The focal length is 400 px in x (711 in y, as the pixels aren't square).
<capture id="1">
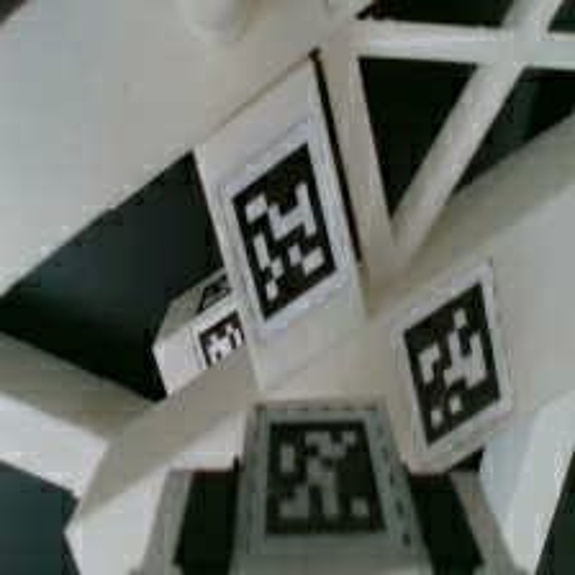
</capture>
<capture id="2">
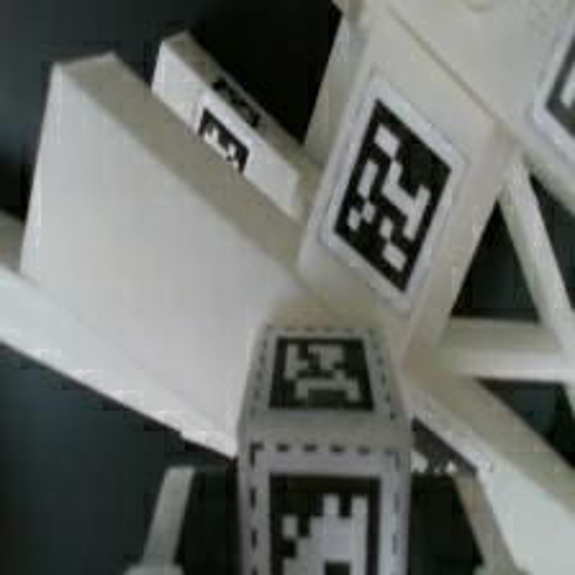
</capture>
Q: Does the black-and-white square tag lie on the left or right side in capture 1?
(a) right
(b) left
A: a
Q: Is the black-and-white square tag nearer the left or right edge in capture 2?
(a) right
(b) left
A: a
